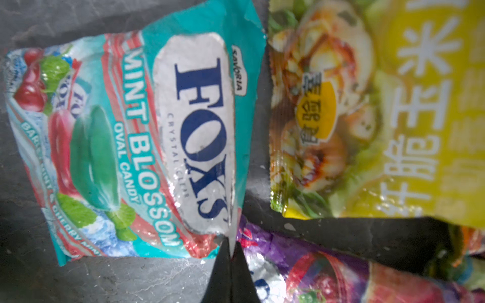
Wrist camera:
Need the left-right offset of the teal packet located at (157, 136) wrt the fingertips. [centimeters] A rough figure will do. Answer: left by 3 centimeters
How far is the yellow packet located at (393, 118) from my fingertips, in centimeters? A rough figure will do. Answer: 9 centimeters
I need the approach-axis distance from the fingertips to the teal packet located at (157, 136). [centimeters] A rough figure will do. Answer: 1 centimeter
In this wrist-cam shot, should you move up or down to point straight at the teal packet located at (157, 136)? Answer: up
